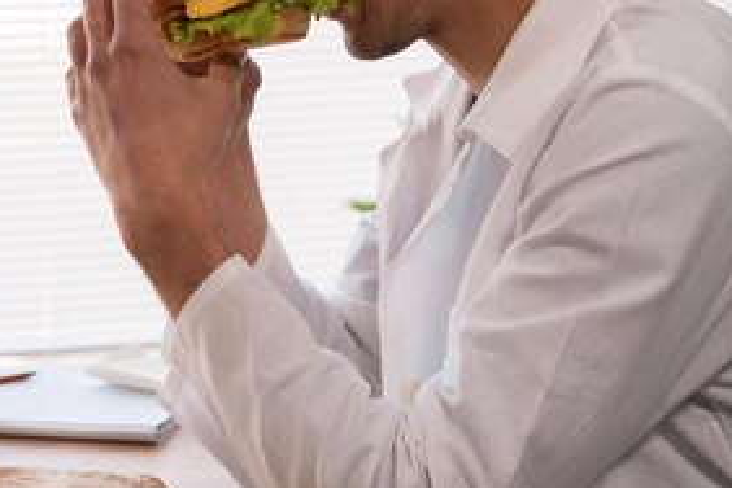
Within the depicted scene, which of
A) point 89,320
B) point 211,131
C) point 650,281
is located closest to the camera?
point 650,281

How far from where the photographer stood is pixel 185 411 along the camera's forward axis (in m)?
1.65

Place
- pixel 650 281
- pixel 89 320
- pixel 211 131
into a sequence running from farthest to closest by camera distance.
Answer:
pixel 89 320
pixel 211 131
pixel 650 281

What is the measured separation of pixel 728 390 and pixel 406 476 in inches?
11.9

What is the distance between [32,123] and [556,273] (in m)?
2.67

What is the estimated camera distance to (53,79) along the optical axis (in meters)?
3.94

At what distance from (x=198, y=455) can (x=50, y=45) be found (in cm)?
212

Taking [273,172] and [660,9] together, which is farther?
[273,172]

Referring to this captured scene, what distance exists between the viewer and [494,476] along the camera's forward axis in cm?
139

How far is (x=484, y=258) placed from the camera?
62.1 inches

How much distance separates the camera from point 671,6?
160 centimetres

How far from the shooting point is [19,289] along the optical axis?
13.0 feet

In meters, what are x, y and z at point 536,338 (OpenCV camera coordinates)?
(0.13, 0.07, 1.40)

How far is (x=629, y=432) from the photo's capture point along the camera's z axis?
57.4 inches

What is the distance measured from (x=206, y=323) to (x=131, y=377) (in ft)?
2.47

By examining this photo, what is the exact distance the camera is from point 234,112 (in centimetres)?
177

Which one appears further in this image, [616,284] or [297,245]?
[297,245]

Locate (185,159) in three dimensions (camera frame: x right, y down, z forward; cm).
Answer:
(-17, -8, 165)

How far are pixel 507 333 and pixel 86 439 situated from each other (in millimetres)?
772

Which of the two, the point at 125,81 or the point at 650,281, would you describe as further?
the point at 125,81

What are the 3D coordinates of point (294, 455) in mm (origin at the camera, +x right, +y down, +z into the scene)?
(-58, 170, 1437)

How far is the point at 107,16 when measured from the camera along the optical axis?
1.76 meters

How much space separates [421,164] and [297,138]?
7.15 feet
